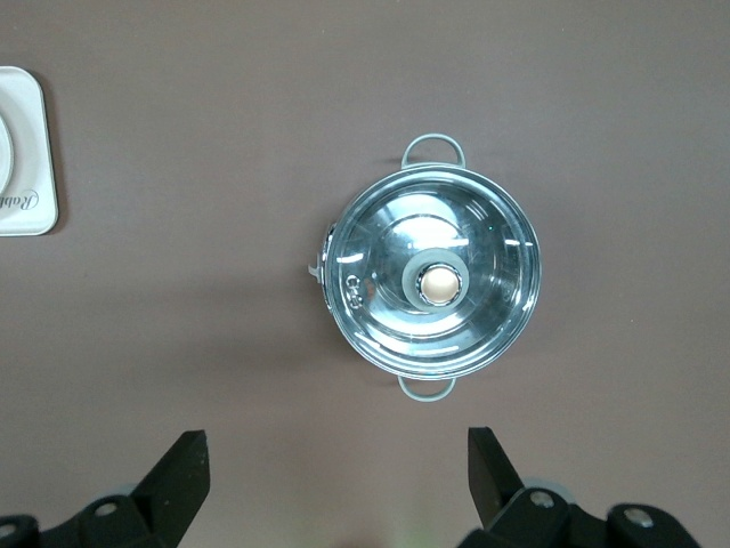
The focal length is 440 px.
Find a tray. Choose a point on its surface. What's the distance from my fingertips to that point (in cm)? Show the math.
Where the fingertips would meet: at (338, 436), depth ≈ 16.4 cm
Tray: at (26, 154), depth ≈ 59.5 cm
Ahead = object depth - fingertip depth = 59.5 - 16.4 = 43.1 cm
Right of the fingertips ≈ -45.3 cm
Down from the fingertips ≈ -22.4 cm
Straight-line distance = √(ahead² + right² + down²) = √(43.1² + (-45.3)² + (-22.4)²) = 66.4 cm
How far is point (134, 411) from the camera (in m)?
0.653
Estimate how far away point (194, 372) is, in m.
0.644
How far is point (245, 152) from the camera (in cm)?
59.8
